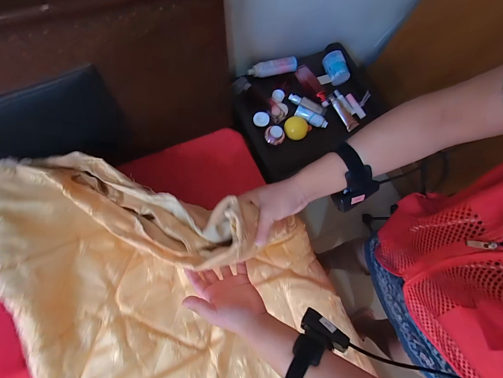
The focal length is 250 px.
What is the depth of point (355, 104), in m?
0.784
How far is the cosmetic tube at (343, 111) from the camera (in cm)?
77.8
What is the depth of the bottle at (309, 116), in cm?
74.6
